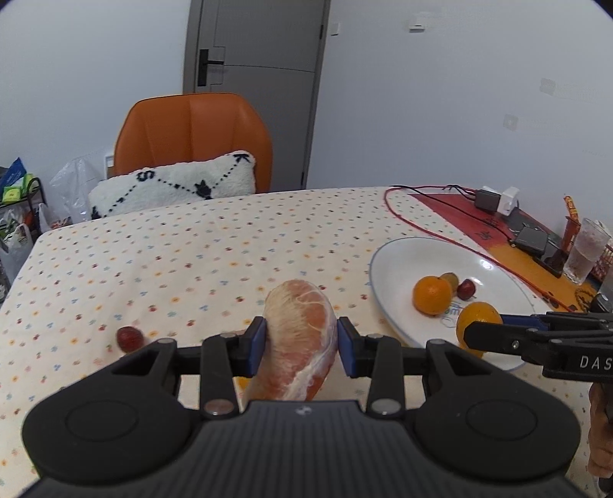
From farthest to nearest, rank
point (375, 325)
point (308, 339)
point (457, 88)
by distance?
point (457, 88) > point (375, 325) > point (308, 339)

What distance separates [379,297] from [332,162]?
1.643 meters

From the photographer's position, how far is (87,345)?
19.6cm

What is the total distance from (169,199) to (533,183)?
109.2 cm

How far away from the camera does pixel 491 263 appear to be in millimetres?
319

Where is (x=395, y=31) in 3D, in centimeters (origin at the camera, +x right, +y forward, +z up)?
(45.0, 101.0, 108.9)

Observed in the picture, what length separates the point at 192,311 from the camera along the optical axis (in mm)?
256

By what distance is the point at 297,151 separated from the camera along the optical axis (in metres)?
1.967

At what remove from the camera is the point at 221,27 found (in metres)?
1.240

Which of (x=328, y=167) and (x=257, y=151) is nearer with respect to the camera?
(x=257, y=151)

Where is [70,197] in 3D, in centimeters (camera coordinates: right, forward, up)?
(-129.2, 117.2, 32.5)

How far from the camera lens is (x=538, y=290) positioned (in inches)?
13.83

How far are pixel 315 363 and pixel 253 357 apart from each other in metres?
0.033

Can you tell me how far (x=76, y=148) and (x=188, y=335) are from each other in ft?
5.860

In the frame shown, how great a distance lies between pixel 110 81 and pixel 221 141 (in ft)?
3.706

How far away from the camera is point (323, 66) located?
1621 millimetres

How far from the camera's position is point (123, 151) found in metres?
0.625

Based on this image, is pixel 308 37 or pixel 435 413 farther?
pixel 308 37

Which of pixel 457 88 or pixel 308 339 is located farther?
pixel 457 88

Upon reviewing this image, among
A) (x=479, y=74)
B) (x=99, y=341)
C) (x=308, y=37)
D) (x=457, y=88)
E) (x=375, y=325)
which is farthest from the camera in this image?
(x=308, y=37)

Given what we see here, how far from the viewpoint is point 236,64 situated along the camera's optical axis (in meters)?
1.427

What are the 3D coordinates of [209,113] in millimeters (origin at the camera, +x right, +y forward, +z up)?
(-291, 778, 444)

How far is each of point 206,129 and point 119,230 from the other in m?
0.561
